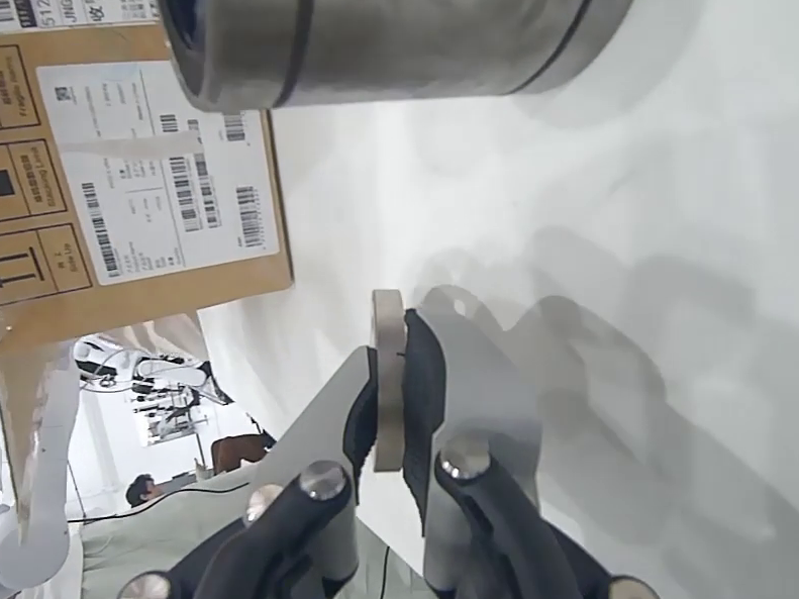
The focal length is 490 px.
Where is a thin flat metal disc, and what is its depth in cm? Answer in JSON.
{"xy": [385, 341], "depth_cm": 11.8}
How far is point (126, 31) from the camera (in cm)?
21.0
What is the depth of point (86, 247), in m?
0.235
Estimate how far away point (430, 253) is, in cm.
16.1
